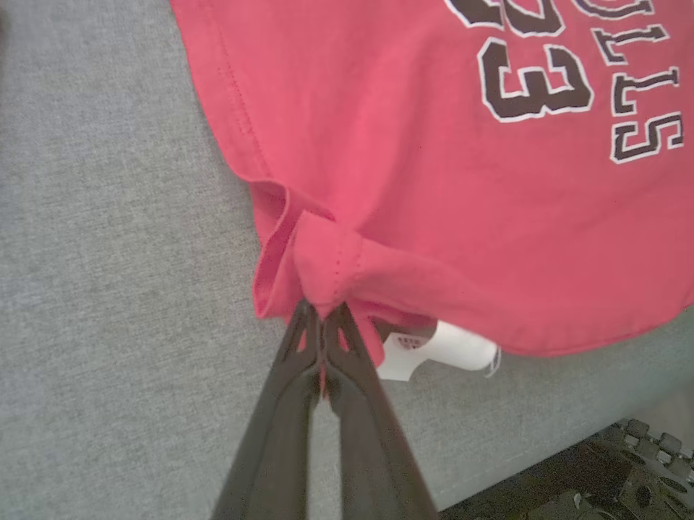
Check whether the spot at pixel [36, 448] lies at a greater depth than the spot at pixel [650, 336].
No.
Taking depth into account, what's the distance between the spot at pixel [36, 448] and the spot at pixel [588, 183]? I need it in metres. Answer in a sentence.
I get 0.278 m.
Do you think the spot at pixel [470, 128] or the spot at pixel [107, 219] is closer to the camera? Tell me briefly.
The spot at pixel [107, 219].
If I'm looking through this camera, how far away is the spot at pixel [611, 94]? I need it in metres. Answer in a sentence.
I'd say 0.212 m.
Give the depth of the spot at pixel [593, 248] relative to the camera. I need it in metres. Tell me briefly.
Roughly 0.191 m from the viewpoint.
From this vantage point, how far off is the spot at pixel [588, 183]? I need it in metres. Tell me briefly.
Looks like 0.197 m.
